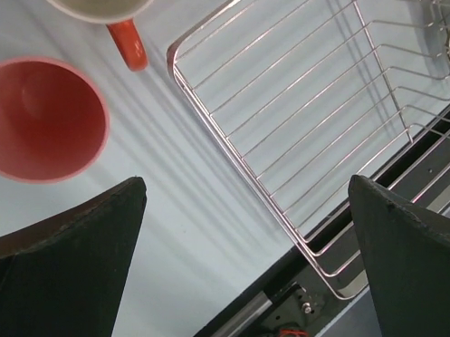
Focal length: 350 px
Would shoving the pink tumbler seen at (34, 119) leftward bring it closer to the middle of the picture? No
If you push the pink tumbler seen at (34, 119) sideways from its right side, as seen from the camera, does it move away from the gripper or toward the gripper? Away from the gripper
